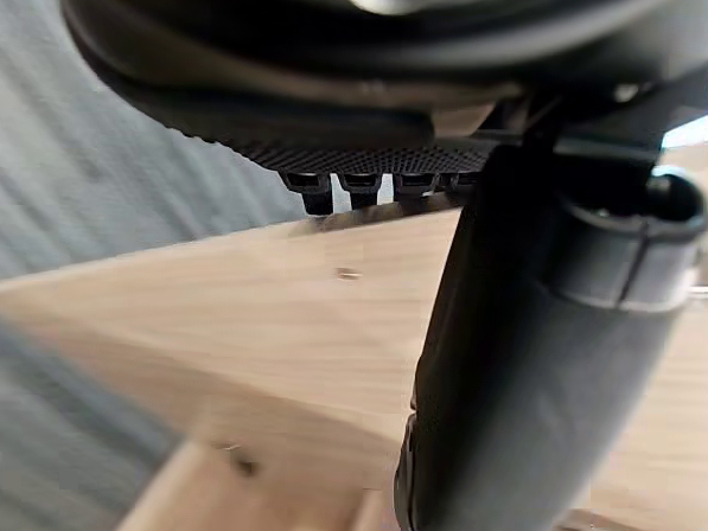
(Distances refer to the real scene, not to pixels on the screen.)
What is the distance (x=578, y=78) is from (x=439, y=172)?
1.65 inches

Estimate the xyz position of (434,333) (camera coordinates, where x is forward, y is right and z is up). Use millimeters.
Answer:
(65, 15, -13)

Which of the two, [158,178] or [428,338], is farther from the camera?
[158,178]

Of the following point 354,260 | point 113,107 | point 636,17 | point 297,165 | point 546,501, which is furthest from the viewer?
point 113,107

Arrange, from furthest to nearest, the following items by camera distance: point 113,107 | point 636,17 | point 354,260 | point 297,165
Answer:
1. point 113,107
2. point 354,260
3. point 297,165
4. point 636,17

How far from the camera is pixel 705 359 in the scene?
0.470 ft

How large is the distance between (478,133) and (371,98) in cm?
1.9

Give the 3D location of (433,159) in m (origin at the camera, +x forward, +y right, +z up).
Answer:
(0.072, 0.016, 0.021)

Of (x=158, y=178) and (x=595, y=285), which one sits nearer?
(x=595, y=285)

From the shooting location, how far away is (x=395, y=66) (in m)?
0.046

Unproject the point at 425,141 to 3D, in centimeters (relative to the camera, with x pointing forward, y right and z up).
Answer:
(6.2, 1.2, 2.1)

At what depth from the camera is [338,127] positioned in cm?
5.7

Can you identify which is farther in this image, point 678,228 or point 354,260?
point 354,260

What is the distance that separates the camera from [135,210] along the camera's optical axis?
2.414 feet

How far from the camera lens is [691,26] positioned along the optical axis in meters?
0.041

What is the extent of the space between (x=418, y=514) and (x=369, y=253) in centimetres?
9.6

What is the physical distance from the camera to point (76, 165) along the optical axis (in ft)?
2.174

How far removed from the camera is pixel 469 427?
0.058m

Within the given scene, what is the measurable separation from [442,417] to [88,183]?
0.801 meters

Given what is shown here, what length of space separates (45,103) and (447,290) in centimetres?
82.2

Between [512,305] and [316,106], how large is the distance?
0.132ft

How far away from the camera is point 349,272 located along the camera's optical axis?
168 mm

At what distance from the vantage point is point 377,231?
0.155m
